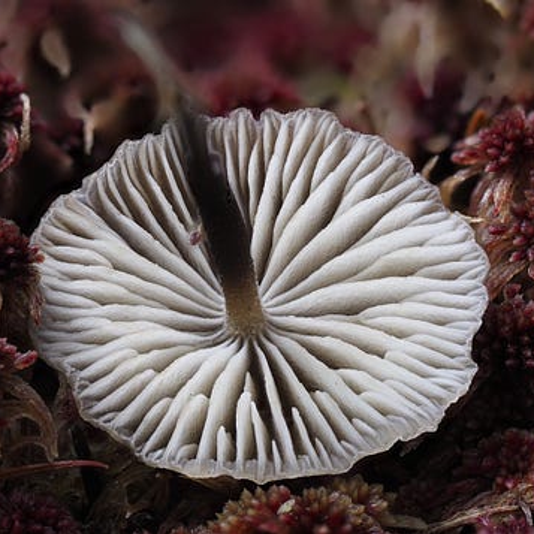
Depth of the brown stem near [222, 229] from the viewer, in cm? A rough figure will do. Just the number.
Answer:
11
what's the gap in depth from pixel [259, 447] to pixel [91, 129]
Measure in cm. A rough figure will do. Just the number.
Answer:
4
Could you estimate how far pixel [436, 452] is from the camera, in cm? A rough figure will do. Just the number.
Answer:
12
